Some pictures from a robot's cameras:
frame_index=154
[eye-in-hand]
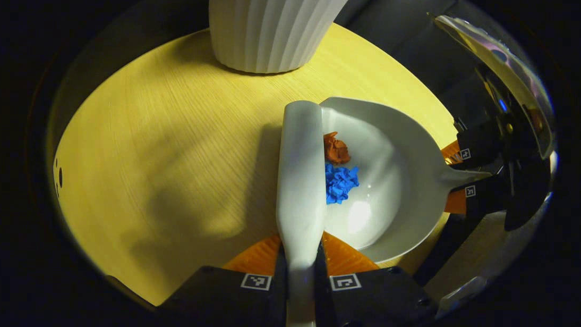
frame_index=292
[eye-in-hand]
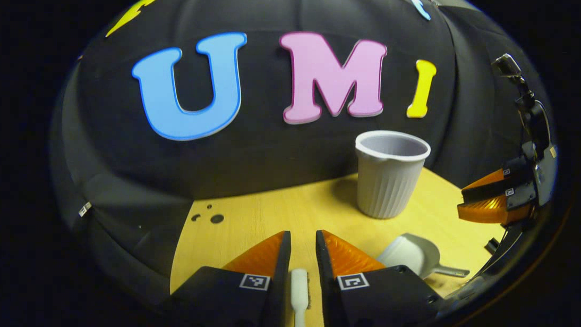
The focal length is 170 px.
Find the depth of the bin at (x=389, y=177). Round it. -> approx. 14 inches
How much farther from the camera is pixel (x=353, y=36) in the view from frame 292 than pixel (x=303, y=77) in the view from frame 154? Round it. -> 5 inches
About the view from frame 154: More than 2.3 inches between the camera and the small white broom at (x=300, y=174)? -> yes
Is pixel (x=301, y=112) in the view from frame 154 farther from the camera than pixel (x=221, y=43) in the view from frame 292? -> no
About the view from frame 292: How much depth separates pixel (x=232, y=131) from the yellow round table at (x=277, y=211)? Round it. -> approx. 5 inches
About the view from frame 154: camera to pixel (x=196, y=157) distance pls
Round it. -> approx. 6 inches
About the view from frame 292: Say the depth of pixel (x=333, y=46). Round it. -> approx. 14 inches
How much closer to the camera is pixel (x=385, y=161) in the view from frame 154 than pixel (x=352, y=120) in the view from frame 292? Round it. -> 13 inches
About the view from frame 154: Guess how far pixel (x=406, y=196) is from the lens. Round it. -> approx. 6 inches
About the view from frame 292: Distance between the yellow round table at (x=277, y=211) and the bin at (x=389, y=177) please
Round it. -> approx. 15 inches
